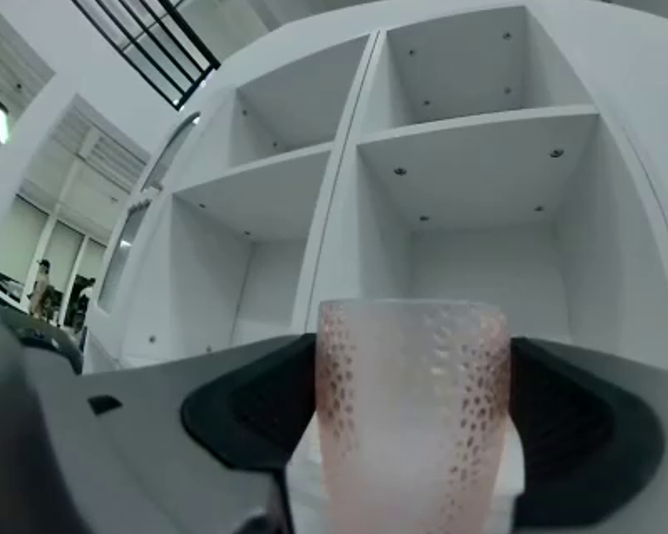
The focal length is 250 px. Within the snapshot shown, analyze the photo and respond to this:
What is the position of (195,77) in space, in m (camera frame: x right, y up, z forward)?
(-1.599, 1.867, 2.193)

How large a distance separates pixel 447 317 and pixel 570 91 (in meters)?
0.326

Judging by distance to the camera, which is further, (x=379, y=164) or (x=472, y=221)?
(x=472, y=221)

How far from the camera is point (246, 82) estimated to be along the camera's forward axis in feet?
1.770

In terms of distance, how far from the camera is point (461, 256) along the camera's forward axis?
38.3cm

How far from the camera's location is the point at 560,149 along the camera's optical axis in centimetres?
17.5

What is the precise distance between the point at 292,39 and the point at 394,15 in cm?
88.5

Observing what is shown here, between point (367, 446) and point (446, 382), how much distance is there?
31mm

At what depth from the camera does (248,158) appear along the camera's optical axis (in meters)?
0.636

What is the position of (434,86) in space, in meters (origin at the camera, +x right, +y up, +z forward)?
(0.194, 0.379, 0.415)

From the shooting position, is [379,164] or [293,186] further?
[293,186]

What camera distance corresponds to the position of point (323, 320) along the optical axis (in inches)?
3.53

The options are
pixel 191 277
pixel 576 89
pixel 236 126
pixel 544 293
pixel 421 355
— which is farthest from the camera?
pixel 236 126

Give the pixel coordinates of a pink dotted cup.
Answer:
(416, 434)

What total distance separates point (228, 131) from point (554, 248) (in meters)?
0.738

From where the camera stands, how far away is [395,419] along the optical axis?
0.069 m

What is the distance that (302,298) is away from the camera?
0.741 ft

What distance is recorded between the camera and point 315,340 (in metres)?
0.094
